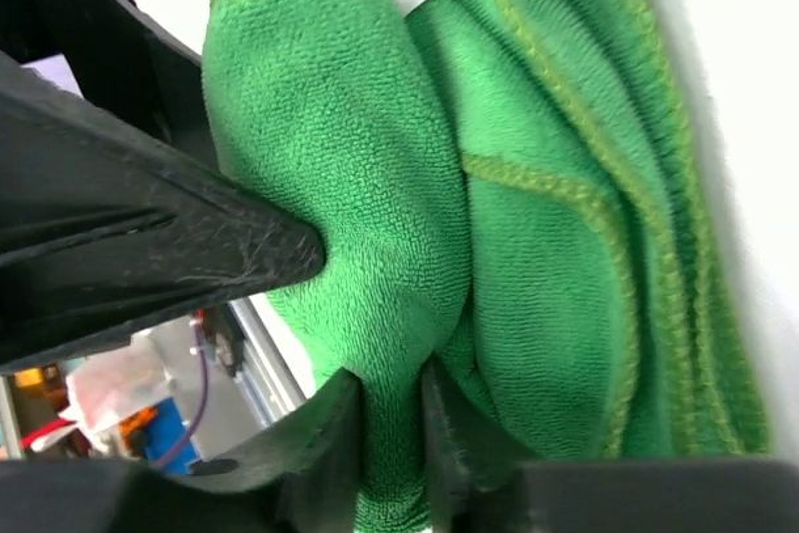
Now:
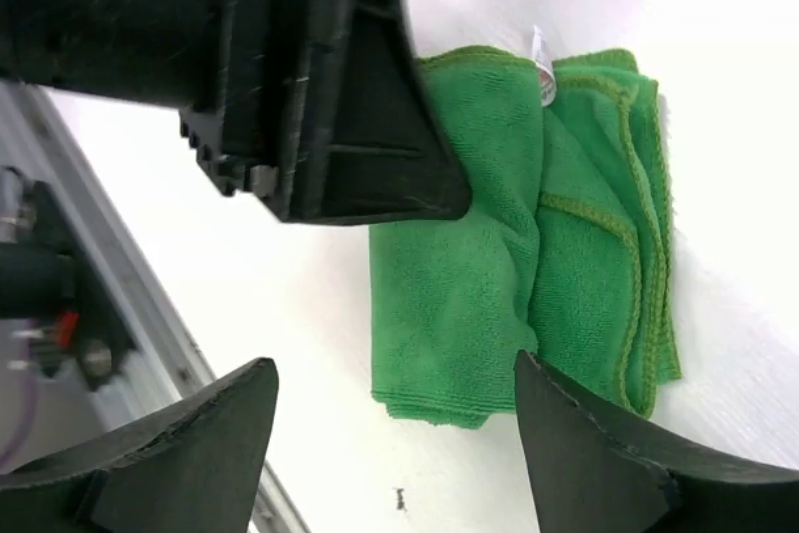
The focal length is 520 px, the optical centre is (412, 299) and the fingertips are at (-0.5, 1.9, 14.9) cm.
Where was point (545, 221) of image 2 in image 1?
[472, 199]
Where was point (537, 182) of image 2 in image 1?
[443, 139]
